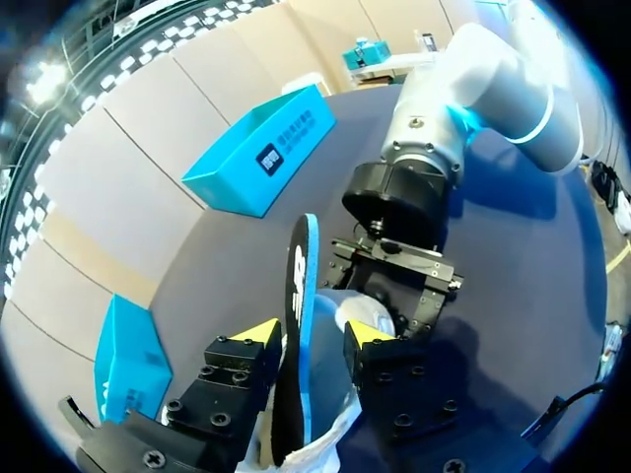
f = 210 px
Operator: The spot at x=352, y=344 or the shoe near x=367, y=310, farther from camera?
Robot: the shoe near x=367, y=310
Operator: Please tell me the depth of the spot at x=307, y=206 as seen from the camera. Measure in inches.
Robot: 14.8 in
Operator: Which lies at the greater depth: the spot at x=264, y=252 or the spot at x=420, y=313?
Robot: the spot at x=264, y=252
